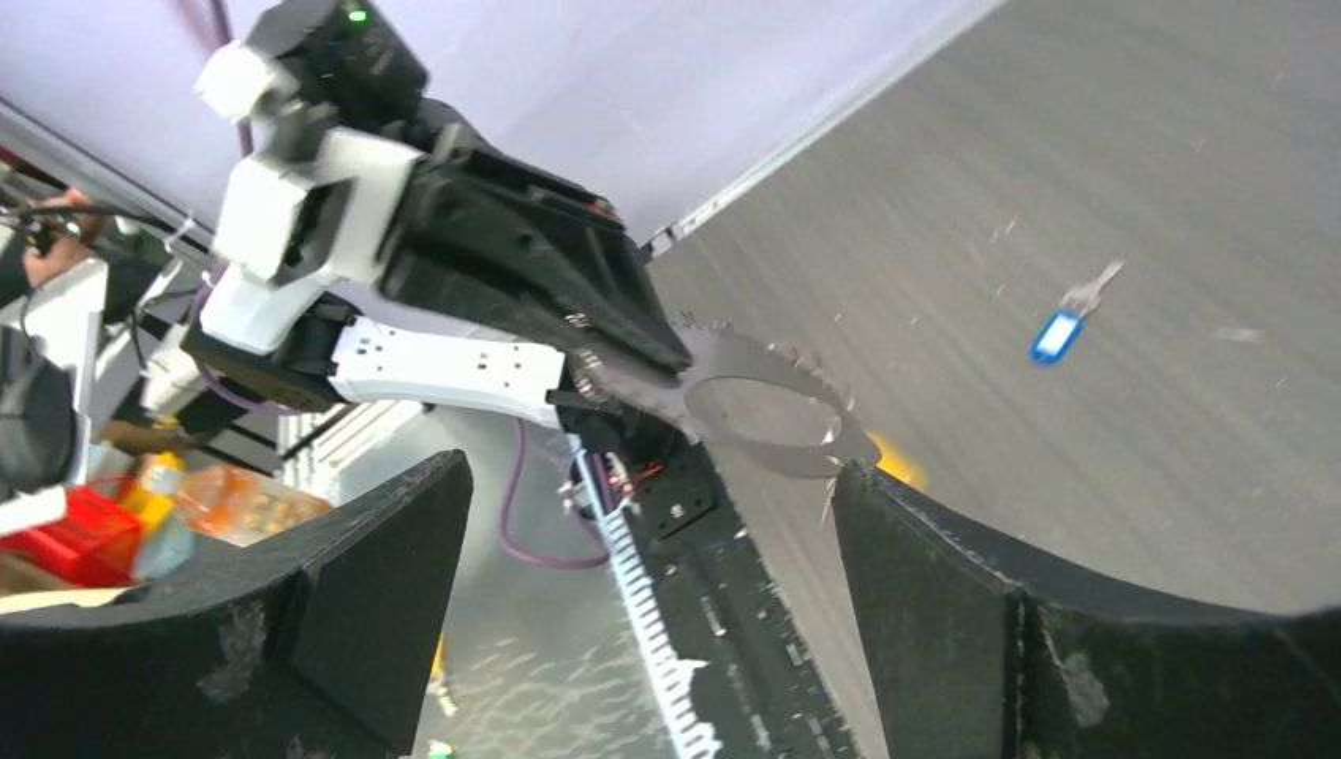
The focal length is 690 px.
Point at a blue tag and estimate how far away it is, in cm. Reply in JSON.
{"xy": [1058, 332], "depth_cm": 52.2}
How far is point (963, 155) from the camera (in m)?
0.65
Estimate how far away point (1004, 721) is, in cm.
7.6
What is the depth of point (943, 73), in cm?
70.5
